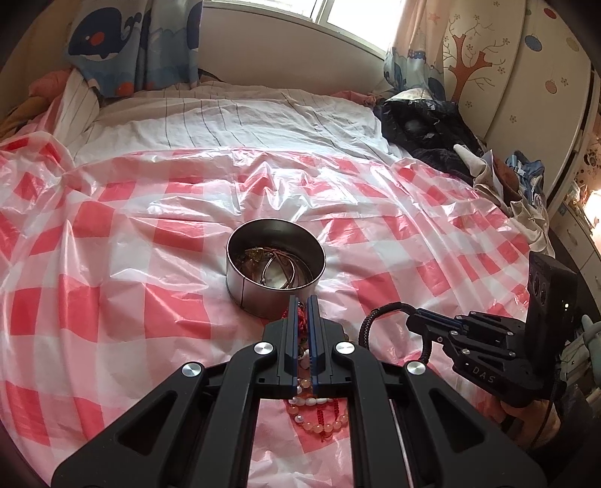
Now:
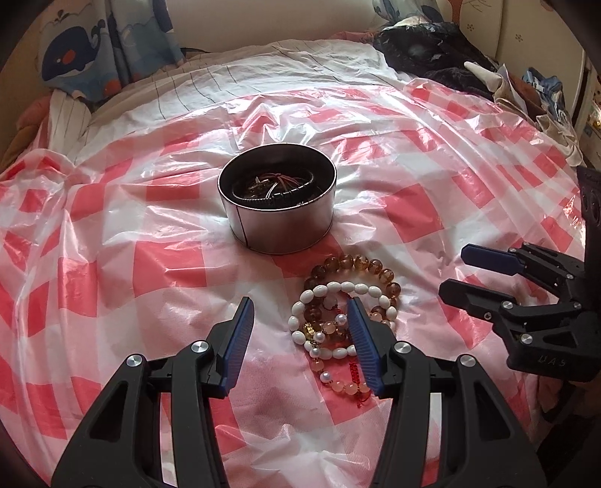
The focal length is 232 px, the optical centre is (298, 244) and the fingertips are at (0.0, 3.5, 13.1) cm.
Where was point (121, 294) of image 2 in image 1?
[129, 330]
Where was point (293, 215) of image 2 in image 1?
[286, 293]
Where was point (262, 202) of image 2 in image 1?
[261, 276]
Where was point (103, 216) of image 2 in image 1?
[109, 245]
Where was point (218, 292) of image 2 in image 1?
[219, 345]
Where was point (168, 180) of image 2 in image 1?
[174, 225]
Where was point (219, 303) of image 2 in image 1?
[219, 354]
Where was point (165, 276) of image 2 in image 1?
[176, 325]
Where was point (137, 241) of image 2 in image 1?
[146, 283]
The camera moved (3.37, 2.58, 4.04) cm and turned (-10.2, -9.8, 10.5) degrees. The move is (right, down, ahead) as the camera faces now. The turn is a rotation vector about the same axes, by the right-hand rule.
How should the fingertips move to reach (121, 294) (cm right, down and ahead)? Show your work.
In image 1: (129, 330)
Lens distortion: too large to triangulate
Estimated depth ≈ 13.1 cm
Right of the camera ≈ -13.1 cm
Down from the camera ≈ 3.7 cm
From the fingertips = (right, down, depth) - fingertips = (-13.1, 3.7, 13.1) - (0.0, 3.5, 13.1) = (-13.1, 0.2, 0.0) cm
Would the fingertips close on that exact spot? no
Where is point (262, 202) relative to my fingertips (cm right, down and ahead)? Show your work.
In image 1: (261, 276)
Lens distortion: small
Corrected for the turn = (261, 276) rotated by (10.2, 9.8, -10.5) degrees = (304, 237)
Disparity in x = 304 - 262 = 42 px
Pixels from centre = 304 - 298 = 6 px
Depth = (focal length · move right - pixels from centre · move ahead) / disparity = (232 · 3.37 - 6 · 4.04) / 42 = (781.84 - 24.24) / 42 = 757.6 / 42 = 18.0 cm
Right of the camera = (x - centre x) · depth / focal length = (262 - 298) · 18.0 / 232 = -2.8 cm
Down from the camera = (y - centre y) · depth / focal length = (202 - 244) · 18.0 / 232 = -3.3 cm
From the fingertips = (right, down, depth) - fingertips = (-2.8, -3.3, 18.0) - (0.0, 3.5, 13.1) = (-2.8, -6.8, 4.9) cm
Would the fingertips close on that exact spot? no
